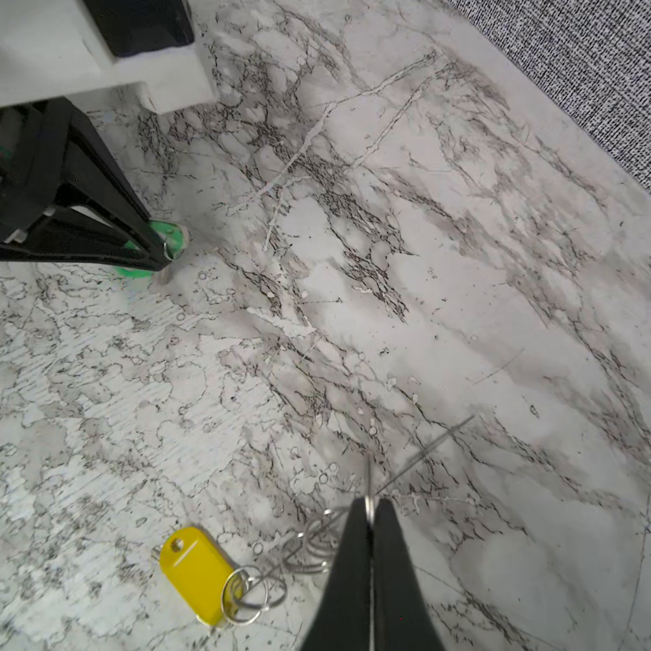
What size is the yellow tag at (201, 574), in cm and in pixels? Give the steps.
True size ~ 4.0 cm
Opposite edges: (171, 535), (220, 599)
Size in the image = sqrt((220 - 171)**2 + (599 - 535)**2) = 81 px
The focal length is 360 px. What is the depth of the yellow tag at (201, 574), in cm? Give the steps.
Distance from the camera = focal length * true size / size in the image = 360 * 4.0 / 81 = 17.8 cm
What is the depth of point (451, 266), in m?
0.30
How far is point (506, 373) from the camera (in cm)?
27.3
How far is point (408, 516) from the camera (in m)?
0.22
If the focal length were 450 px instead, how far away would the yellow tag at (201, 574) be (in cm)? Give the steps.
Distance from the camera = focal length * true size / size in the image = 450 * 4.0 / 81 = 22.2 cm
